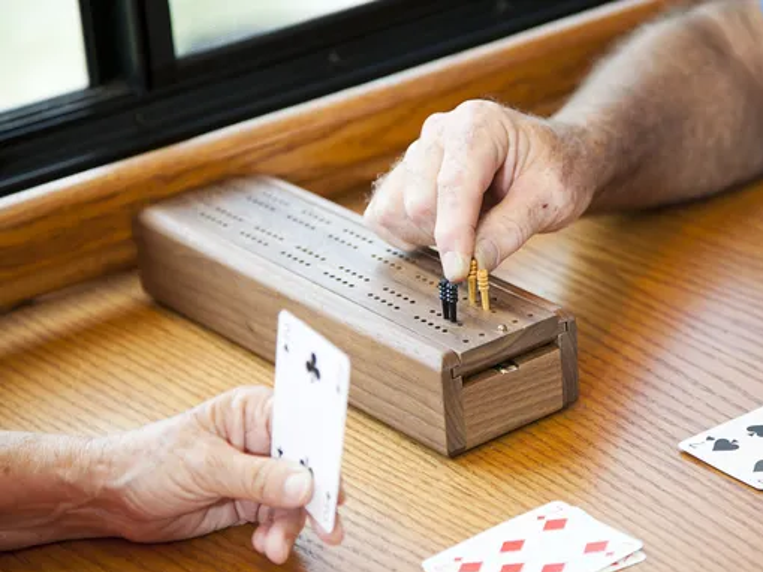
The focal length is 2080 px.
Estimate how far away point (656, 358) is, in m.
1.026
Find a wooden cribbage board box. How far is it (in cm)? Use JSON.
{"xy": [361, 309], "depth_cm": 97.8}
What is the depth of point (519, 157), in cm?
103.3
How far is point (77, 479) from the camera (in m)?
0.885
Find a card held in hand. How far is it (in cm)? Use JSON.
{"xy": [310, 411], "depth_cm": 83.7}
